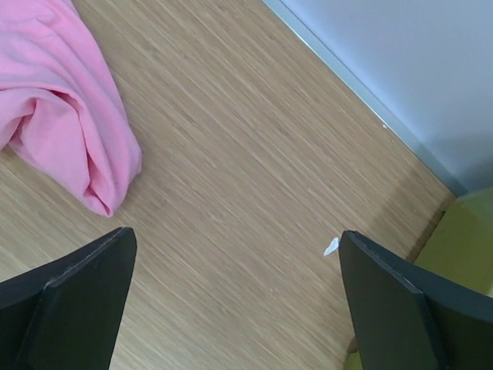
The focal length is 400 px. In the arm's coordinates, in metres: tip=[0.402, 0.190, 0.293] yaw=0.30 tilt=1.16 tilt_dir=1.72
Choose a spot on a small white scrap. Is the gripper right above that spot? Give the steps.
Small white scrap: at (331, 247)
Where the gripper would land: (148, 274)
Offset right in the picture ≈ 0.214 m
Offset up in the picture ≈ 0.038 m
Picture right, in the arm's axes = (cos(yaw), sin(yaw)) = (cos(0.30), sin(0.30)) = (0.955, 0.296)
Picture up, in the arm's axes = (-sin(yaw), cos(yaw)) = (-0.296, 0.955)
Move = offset right × picture right + offset up × picture up = 0.214 × (0.955, 0.296) + 0.038 × (-0.296, 0.955) = (0.193, 0.100) m
New position = tip + move = (0.402, 0.190) + (0.193, 0.100) = (0.595, 0.290) m
Length of the move = √(0.193² + 0.100²) = 0.217 m
Lined up (within 0.02 m)? 0.217 ≥ 0.02, so no
